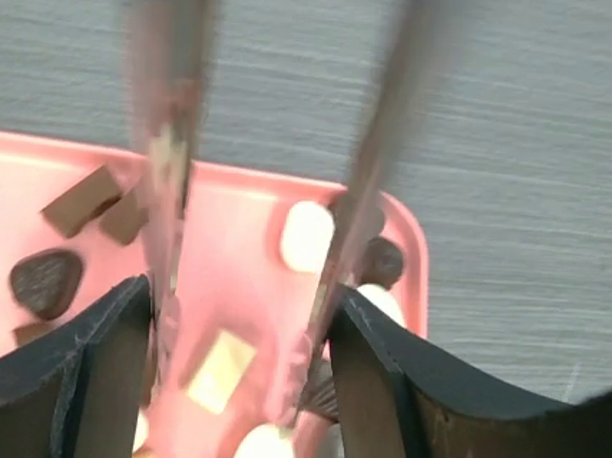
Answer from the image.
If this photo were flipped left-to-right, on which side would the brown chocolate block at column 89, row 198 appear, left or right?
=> right
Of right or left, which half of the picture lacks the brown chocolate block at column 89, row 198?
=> right
